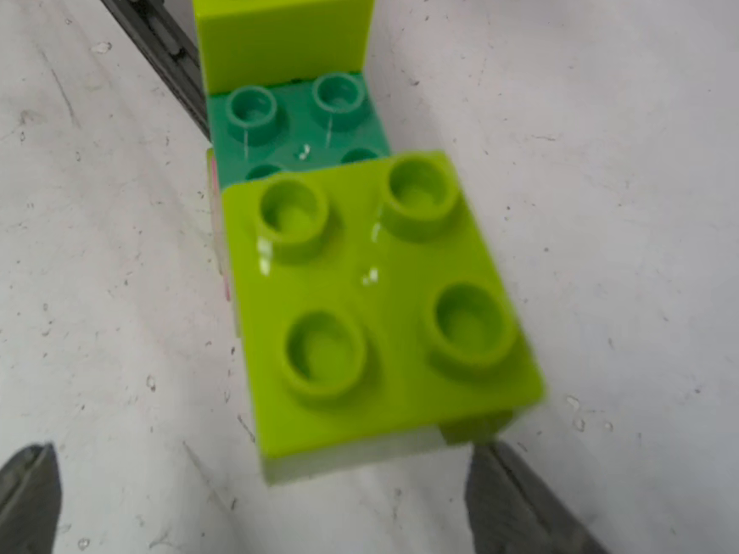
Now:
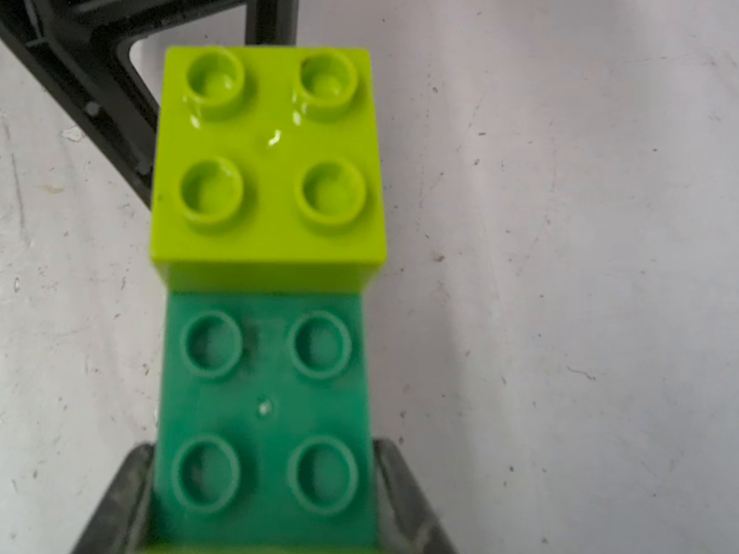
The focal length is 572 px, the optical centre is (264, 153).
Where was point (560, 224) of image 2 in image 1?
[503, 48]
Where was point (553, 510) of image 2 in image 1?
[553, 231]
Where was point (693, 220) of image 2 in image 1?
[602, 30]
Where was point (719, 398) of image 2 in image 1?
[655, 137]
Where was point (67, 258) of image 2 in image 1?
[116, 131]
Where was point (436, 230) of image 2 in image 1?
[409, 67]
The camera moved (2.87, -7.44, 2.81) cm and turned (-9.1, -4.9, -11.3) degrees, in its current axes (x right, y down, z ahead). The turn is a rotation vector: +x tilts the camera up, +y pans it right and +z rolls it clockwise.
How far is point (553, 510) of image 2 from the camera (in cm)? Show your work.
In image 1: (553, 231)
Lens distortion: small, but non-square pixels can throw off triangulation
Depth by eye ~ 15.2 cm
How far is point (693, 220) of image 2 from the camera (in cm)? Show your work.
In image 1: (602, 30)
Lens distortion: small, but non-square pixels can throw off triangulation
Depth by eye ~ 19.0 cm
